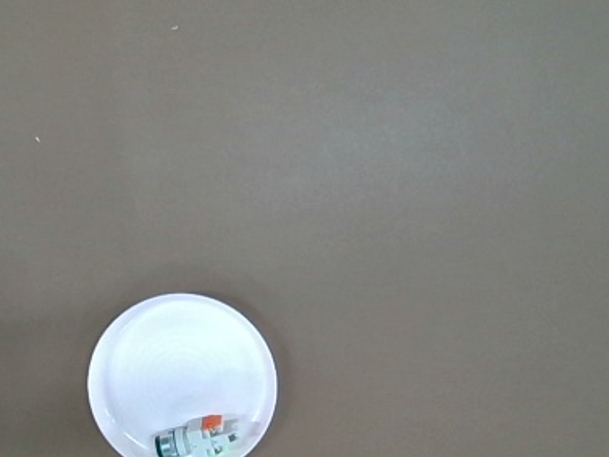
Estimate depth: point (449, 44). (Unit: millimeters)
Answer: 614
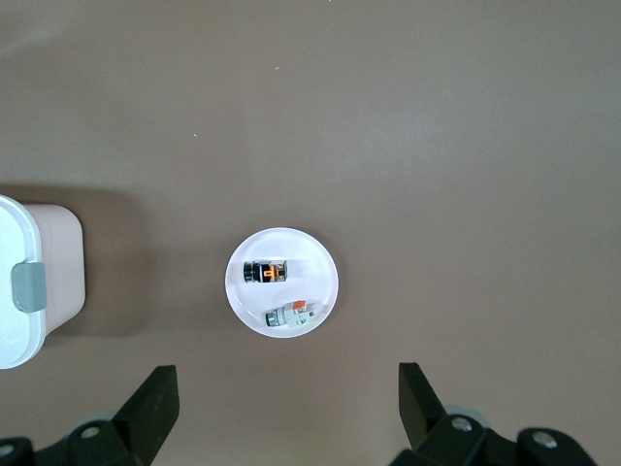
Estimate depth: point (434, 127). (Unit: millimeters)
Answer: 583
